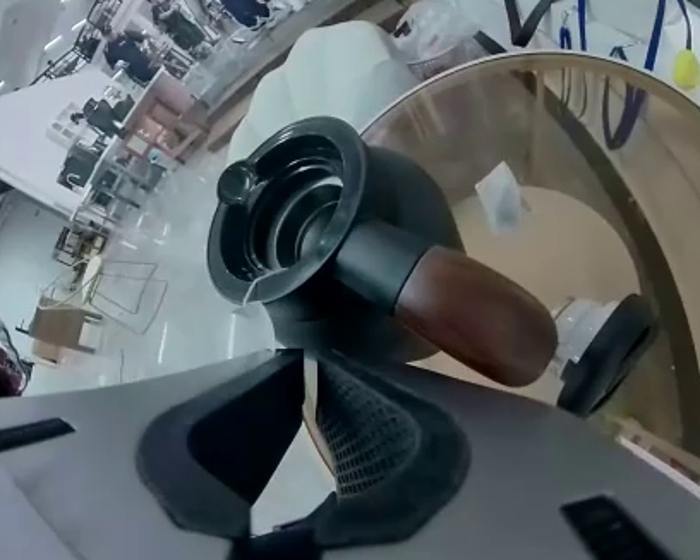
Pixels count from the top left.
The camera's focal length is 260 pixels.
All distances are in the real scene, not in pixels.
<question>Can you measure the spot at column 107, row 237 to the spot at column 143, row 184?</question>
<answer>2.228 m.</answer>
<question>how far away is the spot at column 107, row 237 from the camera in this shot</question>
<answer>3.644 m.</answer>
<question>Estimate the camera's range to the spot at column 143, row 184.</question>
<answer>2.584 m.</answer>
